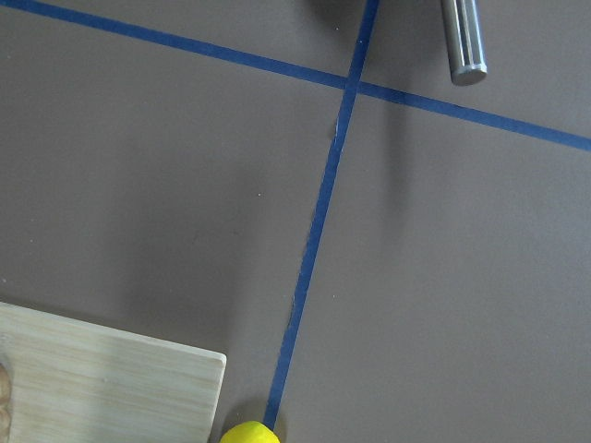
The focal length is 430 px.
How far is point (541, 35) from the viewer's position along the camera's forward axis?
0.353 m

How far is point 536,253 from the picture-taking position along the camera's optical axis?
0.351m

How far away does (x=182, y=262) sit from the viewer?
34.5cm

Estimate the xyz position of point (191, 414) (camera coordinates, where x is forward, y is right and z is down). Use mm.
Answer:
(331, -82, 151)

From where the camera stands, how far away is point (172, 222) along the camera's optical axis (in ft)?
1.133

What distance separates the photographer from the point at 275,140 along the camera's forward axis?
0.347 m

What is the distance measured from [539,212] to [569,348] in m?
0.115

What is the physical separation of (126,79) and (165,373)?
236 millimetres

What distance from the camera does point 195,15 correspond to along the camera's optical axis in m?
0.347

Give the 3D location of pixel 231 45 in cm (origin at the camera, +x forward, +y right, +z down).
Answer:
(34.8, -5.3, -14.2)

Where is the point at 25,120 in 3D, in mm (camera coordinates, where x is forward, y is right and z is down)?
(344, -219, -81)

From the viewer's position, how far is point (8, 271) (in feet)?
1.123

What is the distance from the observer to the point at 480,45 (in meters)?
0.234

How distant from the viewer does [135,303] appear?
0.344 metres

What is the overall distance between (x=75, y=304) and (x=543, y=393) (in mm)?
388

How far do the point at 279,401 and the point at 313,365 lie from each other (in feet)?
0.131

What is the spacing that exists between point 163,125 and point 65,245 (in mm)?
126

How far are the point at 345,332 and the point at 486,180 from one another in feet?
0.556
